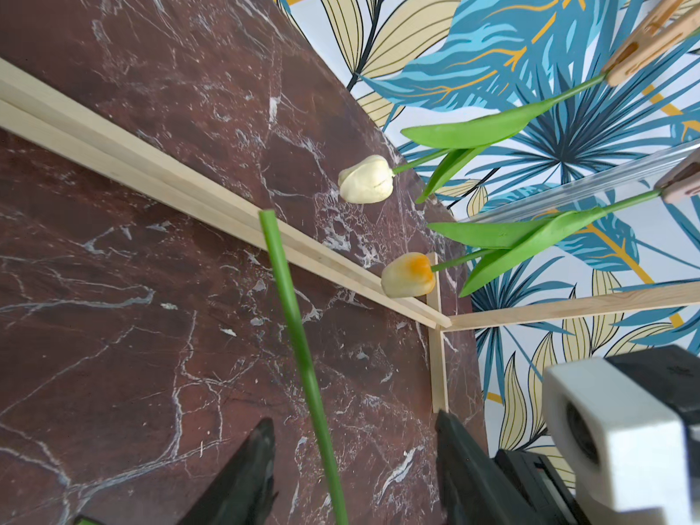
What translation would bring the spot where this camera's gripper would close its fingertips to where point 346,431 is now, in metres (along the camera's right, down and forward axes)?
(-0.006, 0.126, 0.233)

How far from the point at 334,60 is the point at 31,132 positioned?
0.439 meters

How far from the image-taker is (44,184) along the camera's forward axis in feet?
0.601

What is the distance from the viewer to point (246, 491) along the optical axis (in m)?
0.070

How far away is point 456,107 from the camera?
0.562m

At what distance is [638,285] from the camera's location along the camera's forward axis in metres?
0.599

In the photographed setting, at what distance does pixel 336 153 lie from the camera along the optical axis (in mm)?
433

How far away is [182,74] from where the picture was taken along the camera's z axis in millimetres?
270

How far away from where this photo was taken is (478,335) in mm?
780

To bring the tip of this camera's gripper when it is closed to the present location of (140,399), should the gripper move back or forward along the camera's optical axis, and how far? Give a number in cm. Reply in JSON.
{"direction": "forward", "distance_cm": 10.0}

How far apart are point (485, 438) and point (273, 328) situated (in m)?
0.597

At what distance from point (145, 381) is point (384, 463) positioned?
0.292 meters

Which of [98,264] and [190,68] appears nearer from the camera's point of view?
[98,264]

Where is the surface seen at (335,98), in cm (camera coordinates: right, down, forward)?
(-2.2, -24.2, 46.4)

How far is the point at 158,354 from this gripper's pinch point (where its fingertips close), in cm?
17.7

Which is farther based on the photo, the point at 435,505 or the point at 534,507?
the point at 435,505

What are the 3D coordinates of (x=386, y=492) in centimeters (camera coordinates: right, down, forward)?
(4.6, 26.2, 35.7)

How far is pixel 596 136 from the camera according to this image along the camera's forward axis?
607mm

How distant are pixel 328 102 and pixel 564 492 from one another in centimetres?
47.2

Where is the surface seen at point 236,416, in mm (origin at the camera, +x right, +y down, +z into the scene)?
(-91, 116, 240)

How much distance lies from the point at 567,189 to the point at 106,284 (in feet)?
2.986

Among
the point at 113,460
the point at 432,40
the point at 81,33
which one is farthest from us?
the point at 432,40

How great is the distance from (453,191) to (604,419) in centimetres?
75.6

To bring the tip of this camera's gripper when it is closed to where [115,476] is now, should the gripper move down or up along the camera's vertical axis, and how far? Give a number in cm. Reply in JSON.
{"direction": "down", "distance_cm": 6.9}

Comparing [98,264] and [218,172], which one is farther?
[218,172]

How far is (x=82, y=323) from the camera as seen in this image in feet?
0.598

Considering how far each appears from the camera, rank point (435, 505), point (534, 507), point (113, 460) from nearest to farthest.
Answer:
point (534, 507), point (113, 460), point (435, 505)
